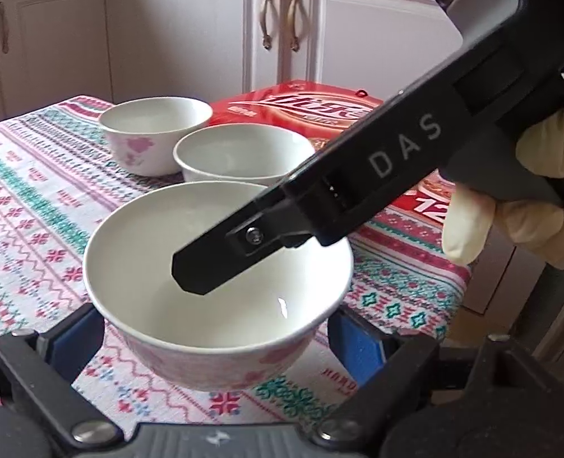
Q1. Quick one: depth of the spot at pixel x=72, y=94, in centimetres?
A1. roughly 110.1 cm

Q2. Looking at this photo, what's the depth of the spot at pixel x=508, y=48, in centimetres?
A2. roughly 9.9 cm

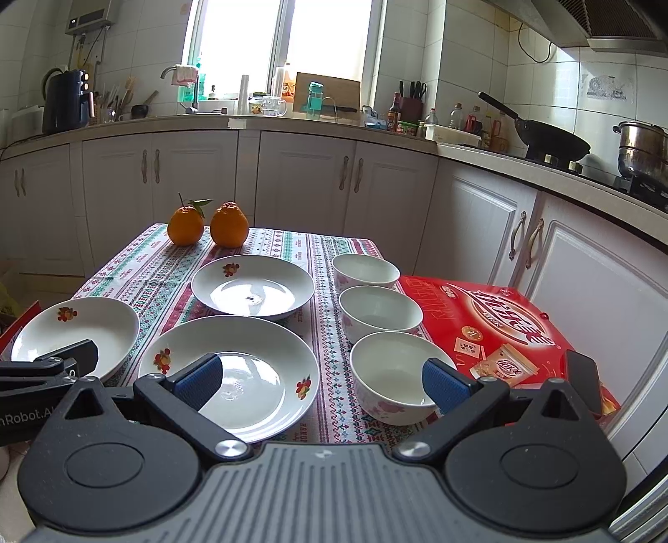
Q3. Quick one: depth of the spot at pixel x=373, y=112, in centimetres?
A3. roughly 147.9 cm

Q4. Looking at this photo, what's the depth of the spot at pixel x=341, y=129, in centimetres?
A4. roughly 109.6 cm

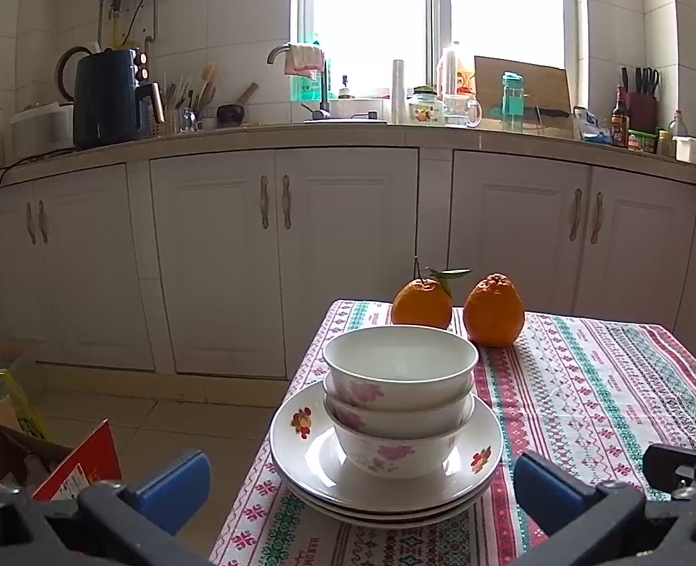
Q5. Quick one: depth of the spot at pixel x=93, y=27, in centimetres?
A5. roughly 152.3 cm

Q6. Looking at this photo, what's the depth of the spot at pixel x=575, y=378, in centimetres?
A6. roughly 51.1 cm

